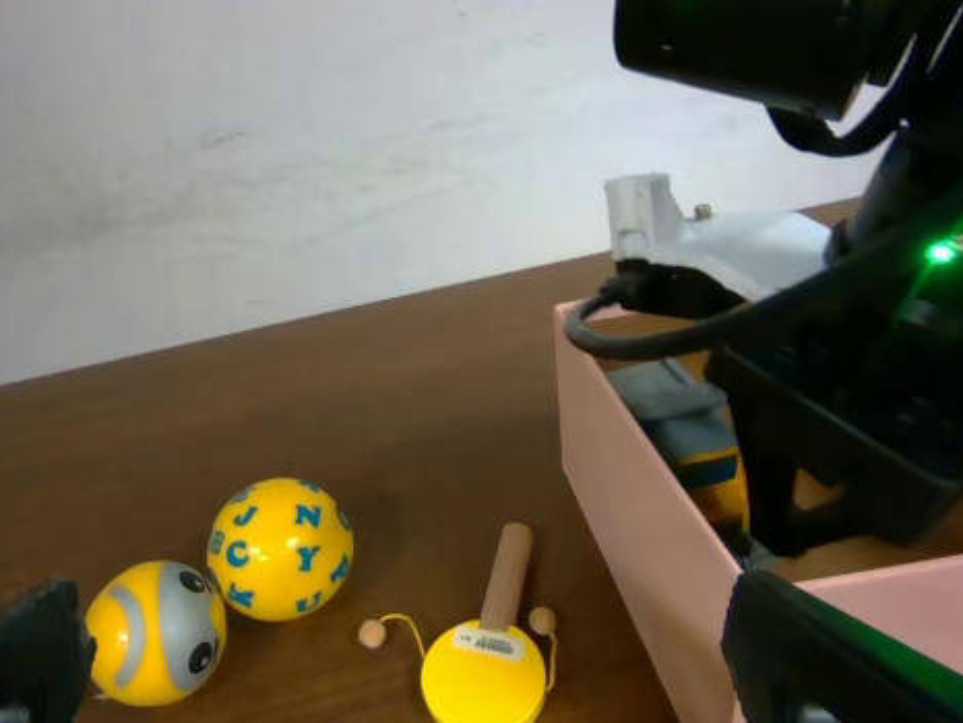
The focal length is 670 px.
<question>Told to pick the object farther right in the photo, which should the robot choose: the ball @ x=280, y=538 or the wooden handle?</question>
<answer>the wooden handle</answer>
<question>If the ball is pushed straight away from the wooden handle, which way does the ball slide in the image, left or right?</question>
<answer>left</answer>
